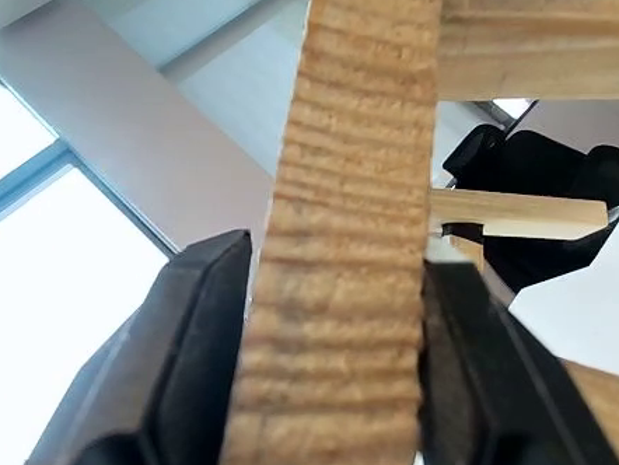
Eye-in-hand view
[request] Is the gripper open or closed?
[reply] Closed around a piece of wood.
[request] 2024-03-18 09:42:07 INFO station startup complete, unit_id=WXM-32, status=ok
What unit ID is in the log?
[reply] The unit ID in the log is WXM-32.
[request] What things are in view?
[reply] Pieces of wood, dark gripper fingers, a bright window, a white surface and some black objects in the background are in view.
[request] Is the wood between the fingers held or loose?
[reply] It appears to be held between the two gripper fingers.
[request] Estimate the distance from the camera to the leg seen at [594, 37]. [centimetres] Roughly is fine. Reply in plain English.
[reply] Relative to the camera, the leg seen at [594, 37] sits at a depth of 11cm.
